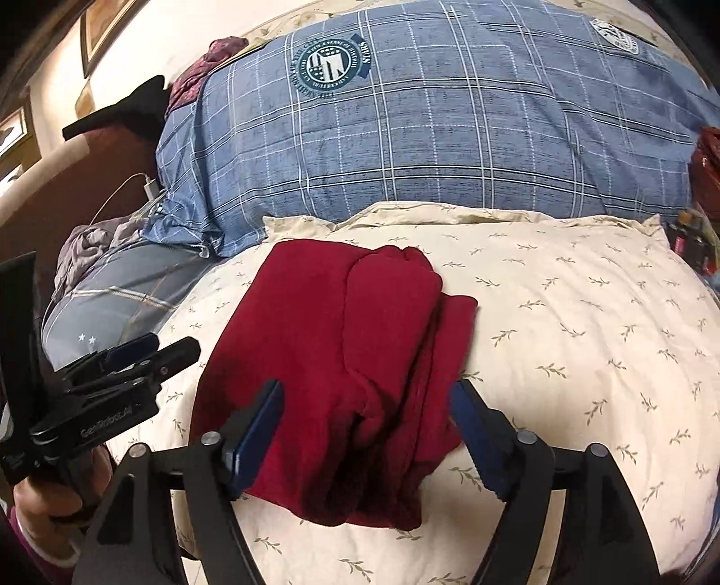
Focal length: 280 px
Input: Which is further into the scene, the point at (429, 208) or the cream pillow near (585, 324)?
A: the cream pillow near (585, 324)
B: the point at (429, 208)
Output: B
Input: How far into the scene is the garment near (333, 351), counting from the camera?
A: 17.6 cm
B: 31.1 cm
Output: A
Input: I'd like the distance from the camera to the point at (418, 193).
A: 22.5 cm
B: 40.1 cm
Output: B
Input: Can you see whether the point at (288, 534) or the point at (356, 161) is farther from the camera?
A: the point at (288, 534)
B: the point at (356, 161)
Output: B
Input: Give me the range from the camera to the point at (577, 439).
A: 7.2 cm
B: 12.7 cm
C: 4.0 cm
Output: B
